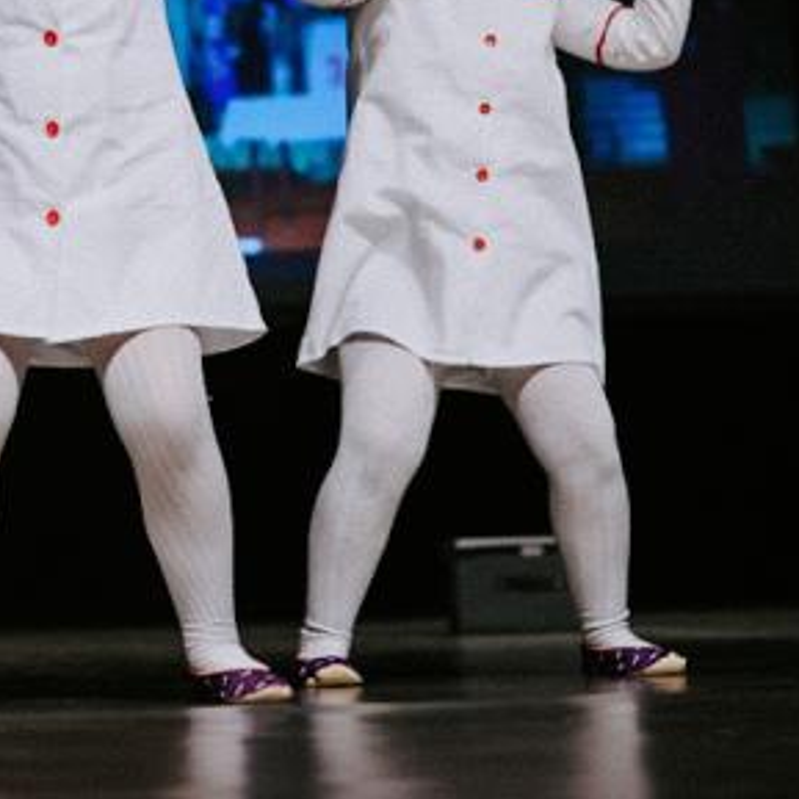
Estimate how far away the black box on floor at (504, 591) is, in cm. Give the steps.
Edges: (448, 589), (568, 590)
Real size ≈ 20.7 cm
Apparent size = √((568 − 448)² + (590 − 589)²) = 120 px
Focal length ≈ 2690 px
Depth = focal length × real size / apparent size = 2690 × 20.7 / 120 = 464.0 cm
